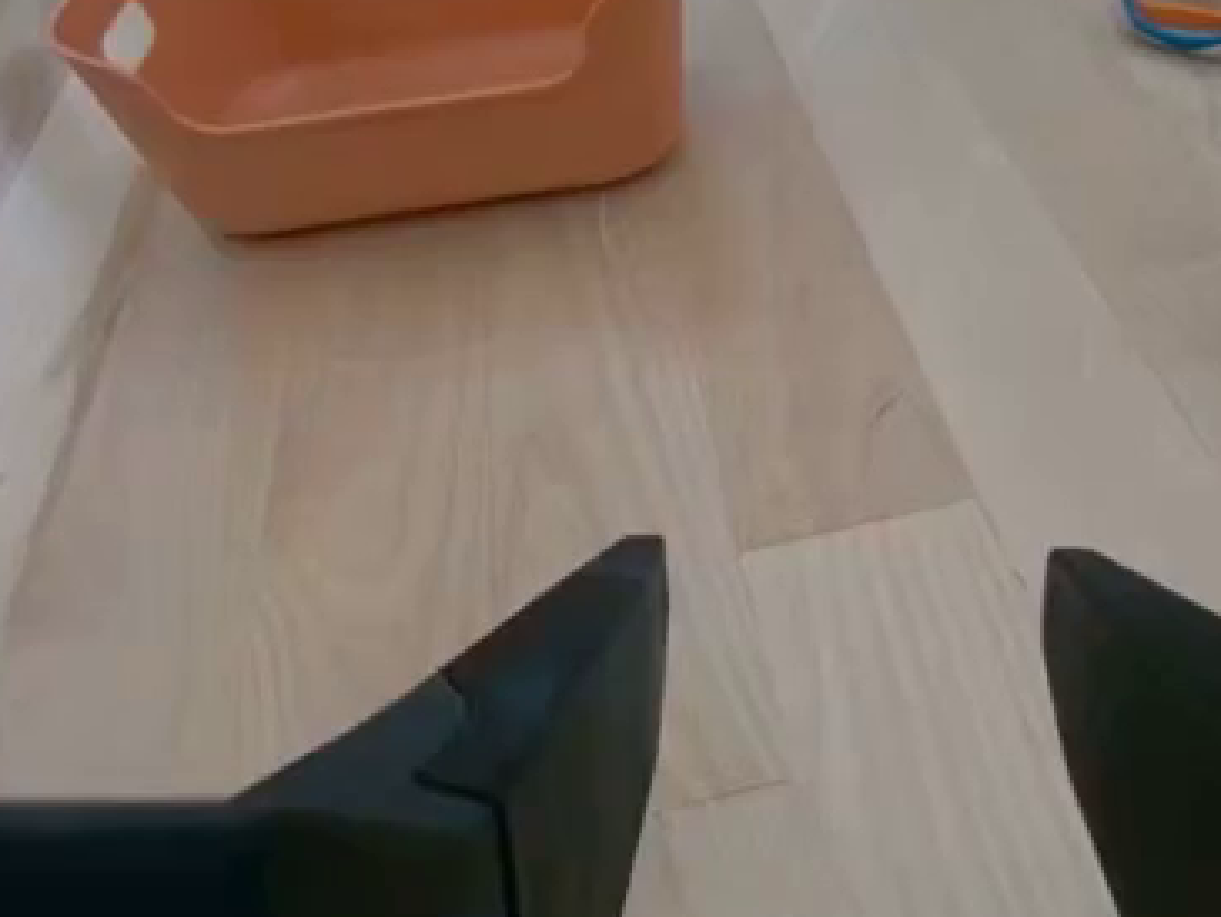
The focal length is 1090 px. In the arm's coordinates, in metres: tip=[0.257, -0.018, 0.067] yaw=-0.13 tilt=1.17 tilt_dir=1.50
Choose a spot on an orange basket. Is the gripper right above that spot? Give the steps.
Orange basket: pixel (369, 41)
Where the gripper would land: (899, 886)
Offset right in the picture: about -0.141 m
Offset up in the picture: about 0.256 m
Picture right, in the arm's axes = (cos(yaw), sin(yaw)) = (cos(-0.13), sin(-0.13)) = (0.992, -0.130)
Picture up, in the arm's axes = (-sin(yaw), cos(yaw)) = (0.130, 0.992)
Move = offset right * picture right + offset up * picture up = -0.141 * (0.992, -0.130) + 0.256 * (0.130, 0.992) = (-0.107, 0.272) m
Target = tip + move = (0.257, -0.018) + (-0.107, 0.272) = (0.150, 0.254) m
Distance to move = sqrt((-0.107)^2 + 0.272^2) = 0.292 m
Lined up (within 0.02 m)? 0.292 >= 0.02, so no
